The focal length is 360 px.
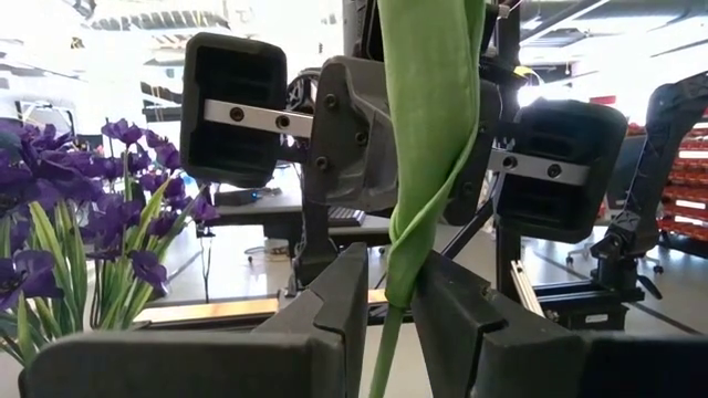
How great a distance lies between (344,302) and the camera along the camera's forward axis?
2.68 inches

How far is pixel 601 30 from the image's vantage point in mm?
4545

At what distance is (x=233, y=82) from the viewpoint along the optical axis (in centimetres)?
15.0

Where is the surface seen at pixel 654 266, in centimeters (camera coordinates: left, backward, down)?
(-251.6, -299.6, 54.6)

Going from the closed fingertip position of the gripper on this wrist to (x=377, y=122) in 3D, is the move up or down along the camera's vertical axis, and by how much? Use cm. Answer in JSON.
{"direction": "up", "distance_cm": 4.6}

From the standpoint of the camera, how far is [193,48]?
140 millimetres

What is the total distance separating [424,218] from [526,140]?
10.4cm

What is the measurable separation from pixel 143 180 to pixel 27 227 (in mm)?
88

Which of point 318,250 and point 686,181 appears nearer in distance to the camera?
point 318,250

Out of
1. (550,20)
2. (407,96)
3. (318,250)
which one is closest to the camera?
(407,96)

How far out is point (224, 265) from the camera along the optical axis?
145.28 inches

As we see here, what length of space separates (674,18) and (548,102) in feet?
19.492

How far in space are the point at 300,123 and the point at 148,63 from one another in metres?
5.160

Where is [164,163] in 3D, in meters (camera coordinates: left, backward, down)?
(0.156, -0.289, -0.032)

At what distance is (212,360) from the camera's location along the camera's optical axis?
0.034 m

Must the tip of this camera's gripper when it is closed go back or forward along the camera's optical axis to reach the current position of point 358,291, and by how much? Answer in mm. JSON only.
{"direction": "back", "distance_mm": 35}

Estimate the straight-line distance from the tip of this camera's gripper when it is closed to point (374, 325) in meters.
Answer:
0.573

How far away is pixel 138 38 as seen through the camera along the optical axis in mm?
4197

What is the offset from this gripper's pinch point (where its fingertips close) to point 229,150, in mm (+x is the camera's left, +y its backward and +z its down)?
(67, -51, -42)

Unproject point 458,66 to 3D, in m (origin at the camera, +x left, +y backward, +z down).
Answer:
(-0.020, -0.069, -0.026)

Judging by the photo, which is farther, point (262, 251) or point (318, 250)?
point (262, 251)

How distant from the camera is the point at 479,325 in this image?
2.38 inches

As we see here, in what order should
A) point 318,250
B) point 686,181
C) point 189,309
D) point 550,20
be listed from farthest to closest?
point 550,20
point 686,181
point 189,309
point 318,250

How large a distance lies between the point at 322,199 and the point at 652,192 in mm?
752

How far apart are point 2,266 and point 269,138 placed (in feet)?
0.509

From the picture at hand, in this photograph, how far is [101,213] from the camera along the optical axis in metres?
0.246

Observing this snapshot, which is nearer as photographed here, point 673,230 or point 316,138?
point 316,138
